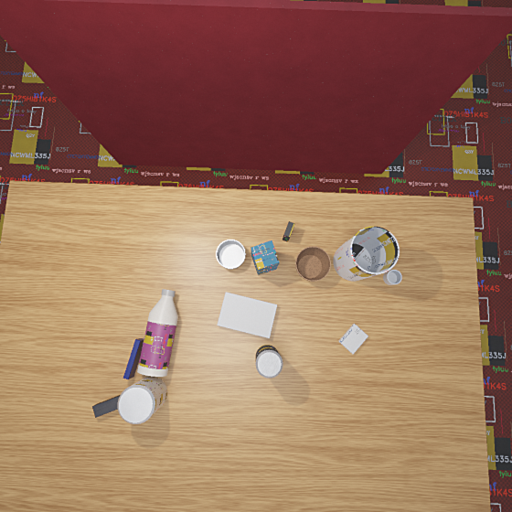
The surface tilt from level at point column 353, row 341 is 0°.
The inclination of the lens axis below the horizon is 81°.
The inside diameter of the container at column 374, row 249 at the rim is 9 centimetres.
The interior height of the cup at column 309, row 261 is 5 centimetres.
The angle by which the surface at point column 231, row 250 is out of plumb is 89°.
